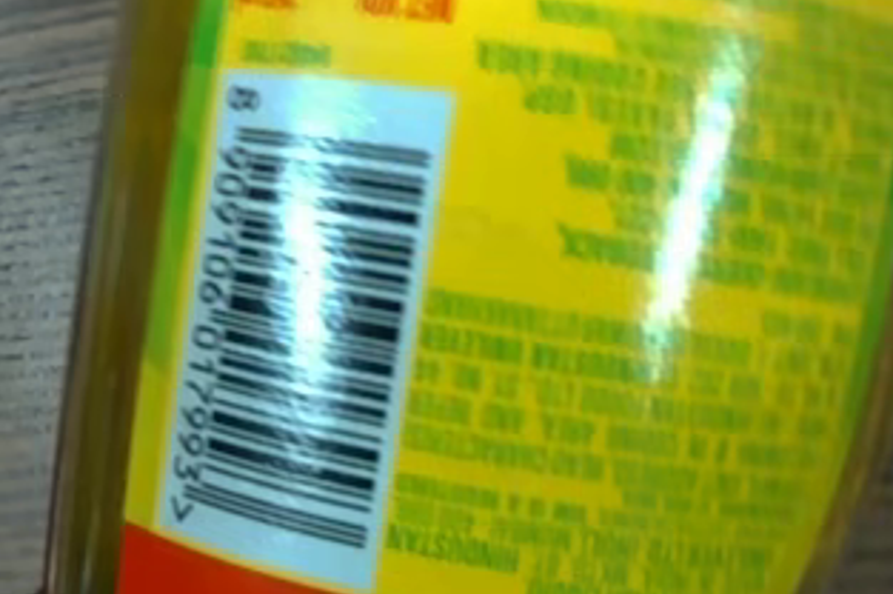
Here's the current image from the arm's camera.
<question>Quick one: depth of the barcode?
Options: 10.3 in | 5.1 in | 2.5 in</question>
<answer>2.5 in</answer>
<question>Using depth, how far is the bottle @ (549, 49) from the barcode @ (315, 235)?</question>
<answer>0.8 in</answer>
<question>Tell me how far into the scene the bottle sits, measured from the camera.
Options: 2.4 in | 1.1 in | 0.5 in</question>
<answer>2.4 in</answer>
